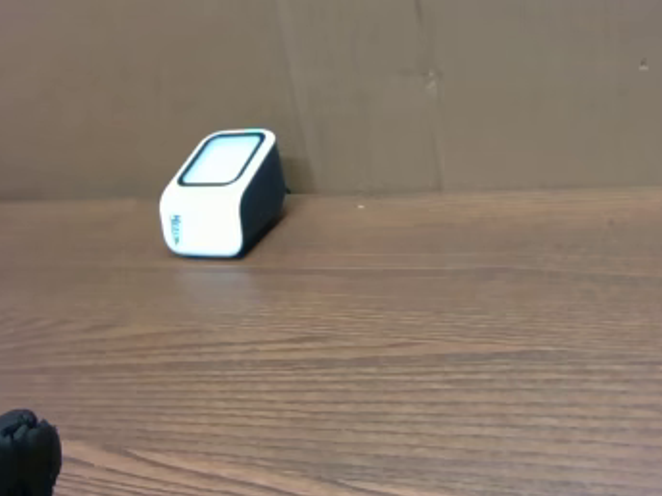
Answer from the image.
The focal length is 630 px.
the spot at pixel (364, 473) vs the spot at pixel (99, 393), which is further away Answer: The spot at pixel (99, 393)
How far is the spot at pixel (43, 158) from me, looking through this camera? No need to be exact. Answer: 869 mm
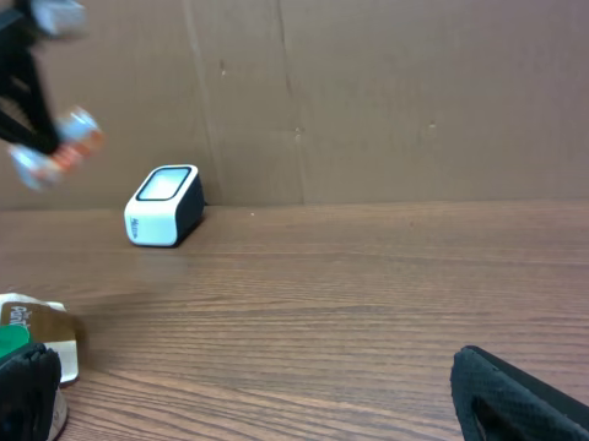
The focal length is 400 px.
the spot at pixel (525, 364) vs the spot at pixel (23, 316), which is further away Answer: The spot at pixel (23, 316)
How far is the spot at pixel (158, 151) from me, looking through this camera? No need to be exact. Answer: 693 mm
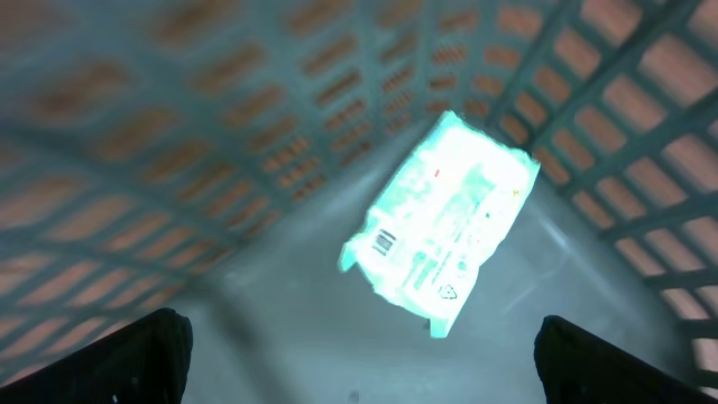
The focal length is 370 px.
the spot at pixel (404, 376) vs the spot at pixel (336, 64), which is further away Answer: The spot at pixel (404, 376)
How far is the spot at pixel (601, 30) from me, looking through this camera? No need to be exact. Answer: 142 mm
